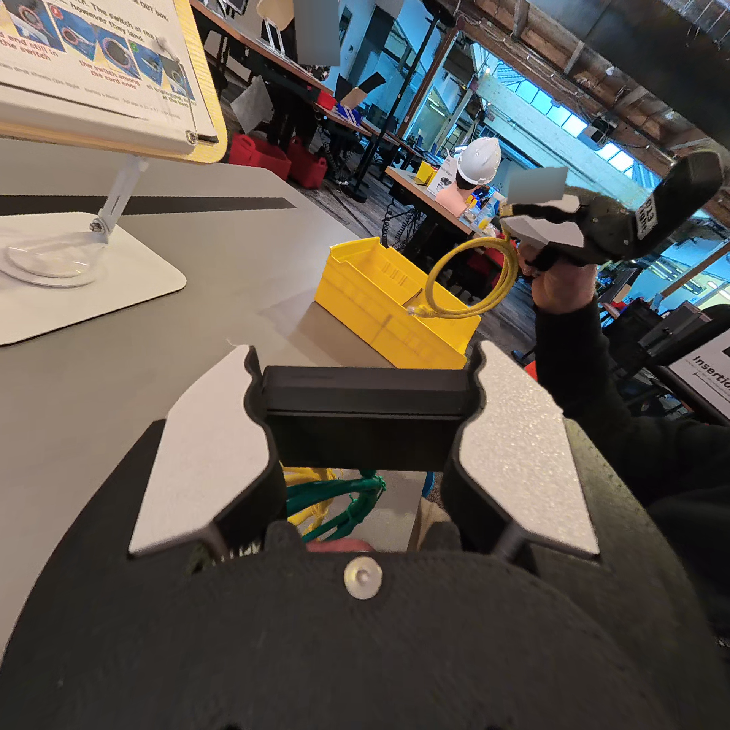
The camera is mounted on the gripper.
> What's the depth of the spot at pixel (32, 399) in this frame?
Maybe 24.6 cm.
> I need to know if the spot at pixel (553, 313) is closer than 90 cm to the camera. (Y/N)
Y
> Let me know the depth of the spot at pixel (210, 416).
About 8.5 cm.
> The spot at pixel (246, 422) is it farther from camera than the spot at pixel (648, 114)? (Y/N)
N
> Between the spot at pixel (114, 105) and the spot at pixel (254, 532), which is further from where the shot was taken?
That would be the spot at pixel (114, 105).
